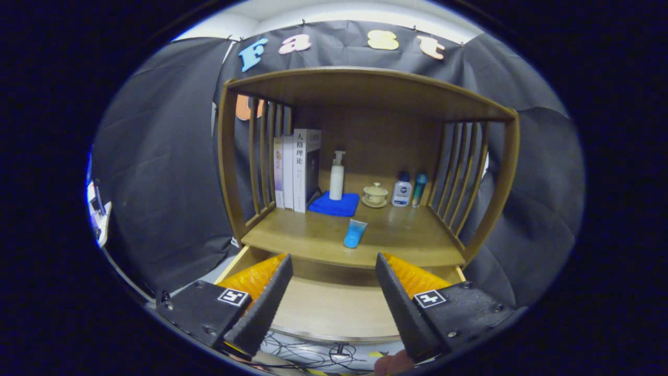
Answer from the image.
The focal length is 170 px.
So how far away from us is the spot at (273, 242) in this picture? Use meters. Answer: About 0.34 meters.
Quick one: depth of the spot at (359, 274)? Use meters. Answer: About 0.39 meters.
i need the depth for the spot at (347, 208)
Use meters. Answer: Somewhere near 0.50 meters.
Let me know the depth of the spot at (329, 213). Use meters. Answer: 0.48 meters.
what is distance of the spot at (345, 306) to the camera
Use meters. Answer: 0.29 meters.
